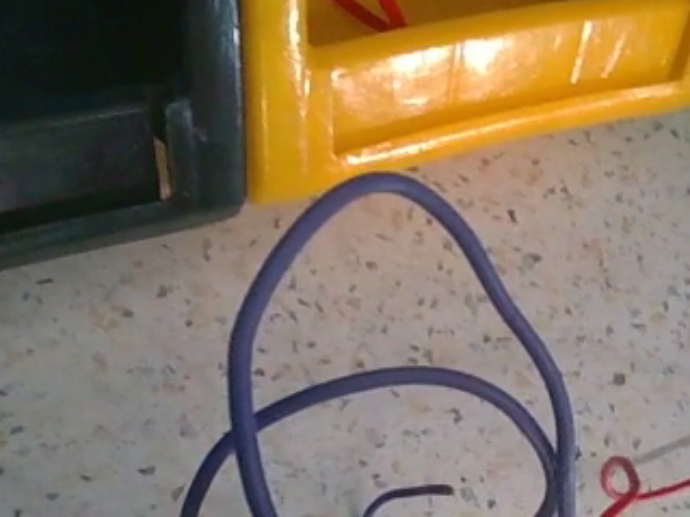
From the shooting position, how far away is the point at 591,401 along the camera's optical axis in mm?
204

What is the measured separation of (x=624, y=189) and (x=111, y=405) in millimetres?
142

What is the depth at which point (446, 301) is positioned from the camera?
19.9 cm

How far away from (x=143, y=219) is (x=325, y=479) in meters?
0.069

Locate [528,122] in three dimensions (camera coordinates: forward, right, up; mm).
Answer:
(180, 38, 28)

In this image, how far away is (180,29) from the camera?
13.4cm

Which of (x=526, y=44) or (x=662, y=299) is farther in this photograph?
(x=662, y=299)

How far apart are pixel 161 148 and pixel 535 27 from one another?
79 mm

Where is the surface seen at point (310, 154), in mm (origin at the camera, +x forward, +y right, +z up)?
(156, -6, 19)

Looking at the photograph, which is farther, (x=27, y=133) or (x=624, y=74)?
(x=624, y=74)

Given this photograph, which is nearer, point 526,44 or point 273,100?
point 273,100

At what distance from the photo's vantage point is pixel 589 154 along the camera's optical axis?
22.5 centimetres

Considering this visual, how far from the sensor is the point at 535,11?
172 mm

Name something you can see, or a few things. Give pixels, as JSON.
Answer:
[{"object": "purple cable", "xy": [392, 197]}]

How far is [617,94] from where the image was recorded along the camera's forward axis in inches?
7.42

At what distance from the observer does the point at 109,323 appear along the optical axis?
6.80 inches

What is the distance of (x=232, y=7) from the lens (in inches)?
5.26

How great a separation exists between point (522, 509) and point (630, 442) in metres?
0.034
